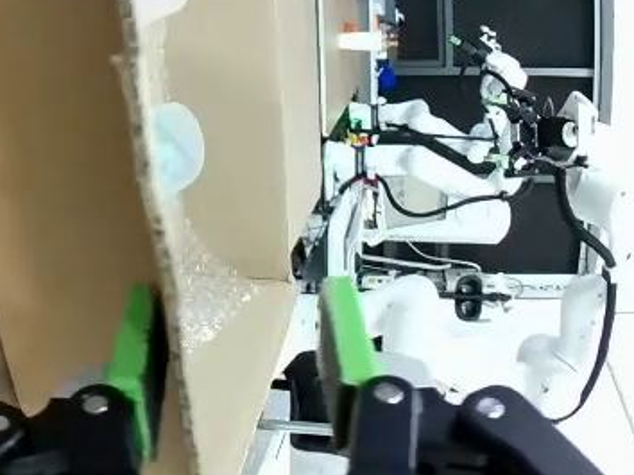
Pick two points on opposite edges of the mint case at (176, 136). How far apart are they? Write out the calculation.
True span: about 6.1 cm
Edge pixels: (171, 102), (184, 189)
Apparent span = sqrt((184 - 171)^2 + (189 - 102)^2) = 88 px
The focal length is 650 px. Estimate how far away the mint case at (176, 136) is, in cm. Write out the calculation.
Distance from the camera = focal length * true span / apparent span = 650 * 6.1 / 88 = 45.1 cm
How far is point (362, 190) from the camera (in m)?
3.20
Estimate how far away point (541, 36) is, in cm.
467.9
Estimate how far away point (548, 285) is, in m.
5.04
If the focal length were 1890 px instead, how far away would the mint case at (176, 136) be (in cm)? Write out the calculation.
Distance from the camera = focal length * true span / apparent span = 1890 * 6.1 / 88 = 131.0 cm
